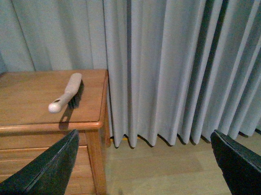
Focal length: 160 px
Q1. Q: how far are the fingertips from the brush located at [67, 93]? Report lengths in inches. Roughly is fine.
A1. 15

